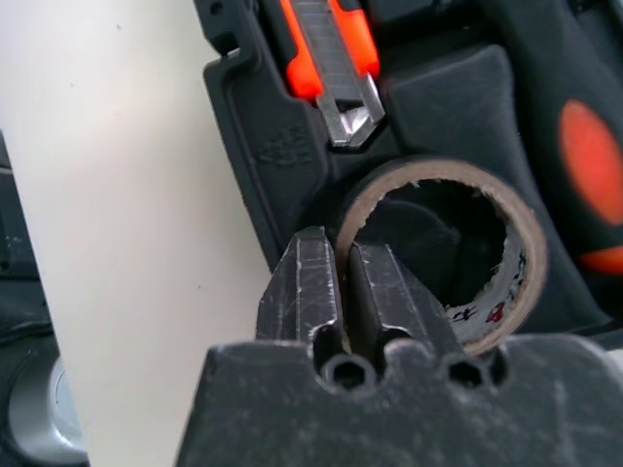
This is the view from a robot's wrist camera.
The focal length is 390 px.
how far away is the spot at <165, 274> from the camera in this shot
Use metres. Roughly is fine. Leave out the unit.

0.14

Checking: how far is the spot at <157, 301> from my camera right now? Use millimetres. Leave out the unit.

138

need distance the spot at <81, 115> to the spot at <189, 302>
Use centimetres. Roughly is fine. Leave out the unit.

9

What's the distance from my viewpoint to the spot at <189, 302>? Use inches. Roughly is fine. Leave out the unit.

5

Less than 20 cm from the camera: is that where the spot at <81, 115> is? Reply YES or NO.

YES

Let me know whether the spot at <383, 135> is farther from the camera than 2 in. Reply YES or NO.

YES

